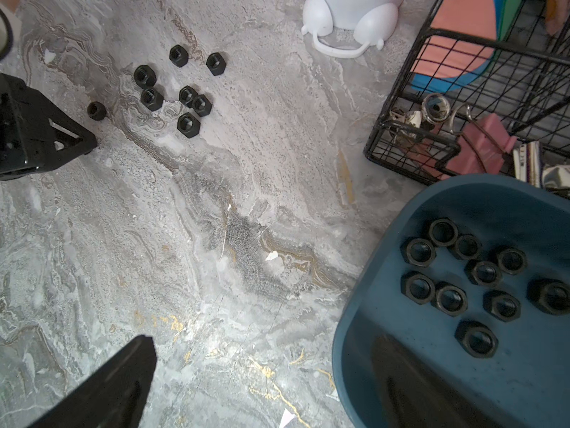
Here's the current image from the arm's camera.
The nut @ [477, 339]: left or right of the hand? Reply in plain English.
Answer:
To center on the nut @ [477, 339], the arm must translate right.
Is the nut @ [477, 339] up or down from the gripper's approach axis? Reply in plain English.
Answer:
In the gripper frame, the vertical direction toward the nut @ [477, 339] is down.
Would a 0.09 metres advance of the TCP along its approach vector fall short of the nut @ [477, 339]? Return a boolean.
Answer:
False
